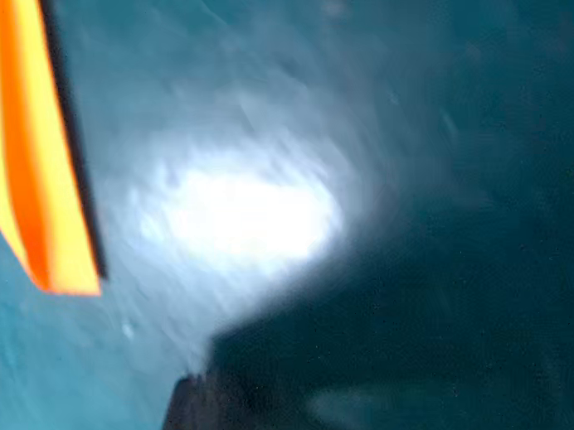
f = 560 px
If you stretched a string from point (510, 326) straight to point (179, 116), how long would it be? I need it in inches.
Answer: I get 2.1 in.
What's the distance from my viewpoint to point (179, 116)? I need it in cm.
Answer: Point (179, 116) sits about 8.6 cm away.
